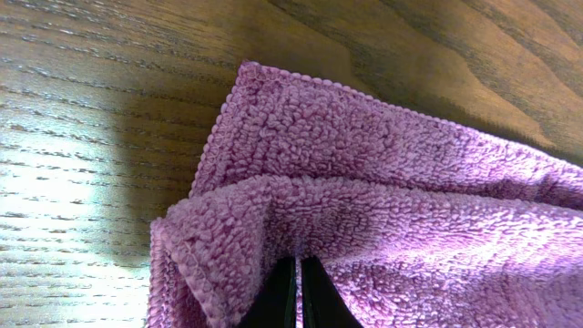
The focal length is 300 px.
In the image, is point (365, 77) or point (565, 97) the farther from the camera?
point (565, 97)

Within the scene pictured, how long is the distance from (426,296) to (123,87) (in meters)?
0.12

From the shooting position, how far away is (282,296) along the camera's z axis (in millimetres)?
66

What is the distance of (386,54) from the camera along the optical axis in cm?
8.6

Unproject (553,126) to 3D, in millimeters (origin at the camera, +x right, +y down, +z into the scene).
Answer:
(107, -16, 121)

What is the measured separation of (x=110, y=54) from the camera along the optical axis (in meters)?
0.07

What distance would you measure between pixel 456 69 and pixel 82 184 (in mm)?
113

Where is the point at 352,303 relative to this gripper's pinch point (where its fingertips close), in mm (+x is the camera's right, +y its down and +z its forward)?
(21, 13, 4)

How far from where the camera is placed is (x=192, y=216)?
0.07 metres

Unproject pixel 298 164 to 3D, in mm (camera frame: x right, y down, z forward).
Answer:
(1, 0, 83)

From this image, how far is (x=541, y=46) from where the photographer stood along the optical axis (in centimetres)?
10.4

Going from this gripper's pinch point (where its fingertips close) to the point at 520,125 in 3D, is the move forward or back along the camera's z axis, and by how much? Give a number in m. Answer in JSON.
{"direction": "forward", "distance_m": 0.019}

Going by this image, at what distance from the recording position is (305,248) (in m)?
0.09

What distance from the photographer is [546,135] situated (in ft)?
0.40

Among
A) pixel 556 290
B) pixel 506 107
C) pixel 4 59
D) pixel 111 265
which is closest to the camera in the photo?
pixel 4 59

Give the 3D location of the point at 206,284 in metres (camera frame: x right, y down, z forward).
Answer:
(-0.019, 0.026, 0.063)

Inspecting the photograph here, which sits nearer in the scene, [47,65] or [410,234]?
[47,65]

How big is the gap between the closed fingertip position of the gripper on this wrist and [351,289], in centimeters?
2.2

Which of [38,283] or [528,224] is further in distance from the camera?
[528,224]

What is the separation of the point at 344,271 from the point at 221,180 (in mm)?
52

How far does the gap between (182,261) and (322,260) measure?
0.142ft

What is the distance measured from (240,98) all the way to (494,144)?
0.09 meters

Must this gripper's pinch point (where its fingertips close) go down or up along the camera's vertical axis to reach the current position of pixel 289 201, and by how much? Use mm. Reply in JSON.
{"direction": "up", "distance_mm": 24}

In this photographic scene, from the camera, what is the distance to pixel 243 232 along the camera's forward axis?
7.0cm

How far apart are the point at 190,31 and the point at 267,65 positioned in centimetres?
2.0

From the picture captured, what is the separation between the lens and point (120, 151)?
7.2cm

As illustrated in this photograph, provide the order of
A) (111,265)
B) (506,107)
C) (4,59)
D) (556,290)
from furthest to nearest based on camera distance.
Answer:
(556,290)
(506,107)
(111,265)
(4,59)
